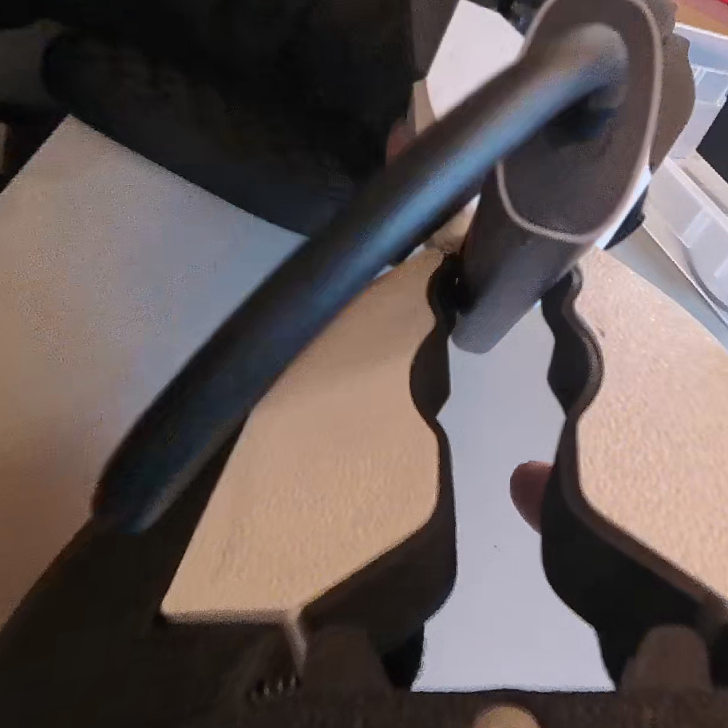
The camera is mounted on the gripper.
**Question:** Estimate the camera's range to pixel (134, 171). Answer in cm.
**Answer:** 30.5 centimetres

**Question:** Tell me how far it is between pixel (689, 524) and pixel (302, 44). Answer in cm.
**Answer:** 30.2 centimetres

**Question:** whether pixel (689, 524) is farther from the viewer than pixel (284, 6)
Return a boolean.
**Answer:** false

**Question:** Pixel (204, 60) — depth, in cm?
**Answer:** 33.2 centimetres

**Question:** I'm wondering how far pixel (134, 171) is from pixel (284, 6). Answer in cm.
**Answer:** 10.2 centimetres

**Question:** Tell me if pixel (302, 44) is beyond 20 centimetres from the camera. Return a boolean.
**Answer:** true

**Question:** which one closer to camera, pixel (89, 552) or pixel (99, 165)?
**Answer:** pixel (89, 552)

